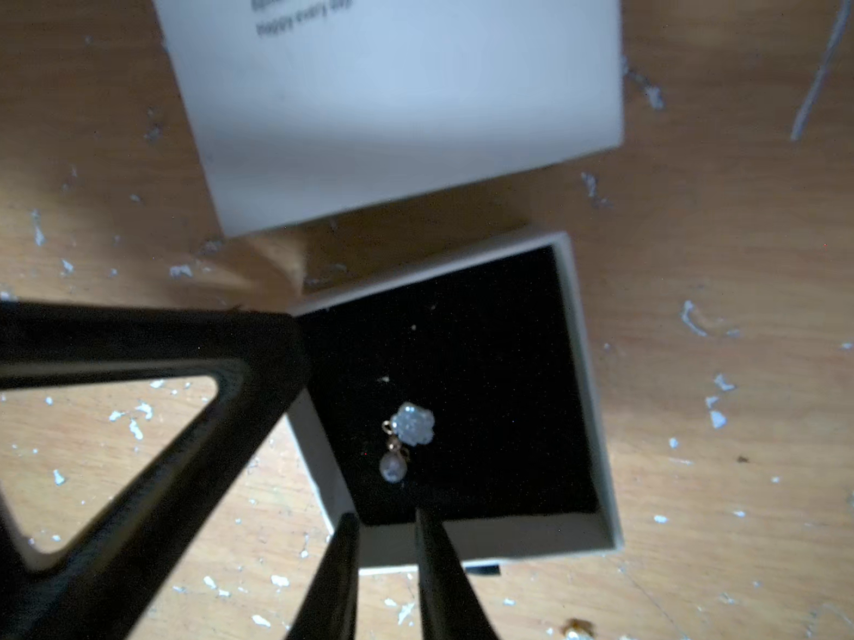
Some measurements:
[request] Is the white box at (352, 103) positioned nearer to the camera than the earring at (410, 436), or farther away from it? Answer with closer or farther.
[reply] Closer.
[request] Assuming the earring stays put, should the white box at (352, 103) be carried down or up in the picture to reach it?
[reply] Down.
